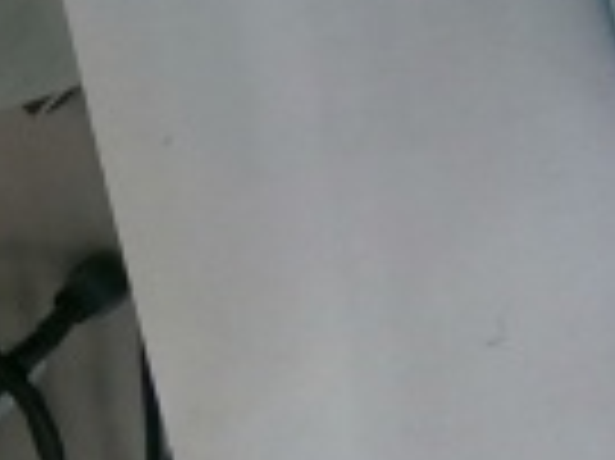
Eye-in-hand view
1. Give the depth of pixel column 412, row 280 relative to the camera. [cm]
27.9 cm.
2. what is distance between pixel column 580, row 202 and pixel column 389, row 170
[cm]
5.4 cm.
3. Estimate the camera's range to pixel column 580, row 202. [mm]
272 mm.
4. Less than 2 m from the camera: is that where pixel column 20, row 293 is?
Yes.
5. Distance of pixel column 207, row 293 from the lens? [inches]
11.1 in.
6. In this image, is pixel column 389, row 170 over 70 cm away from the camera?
No.
